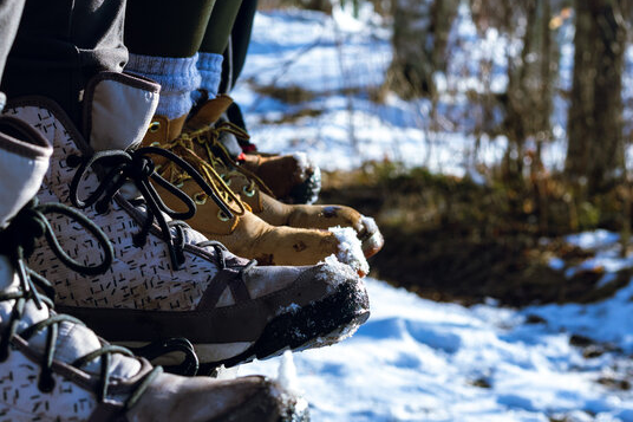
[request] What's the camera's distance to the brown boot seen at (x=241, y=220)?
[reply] About 1.059 m.
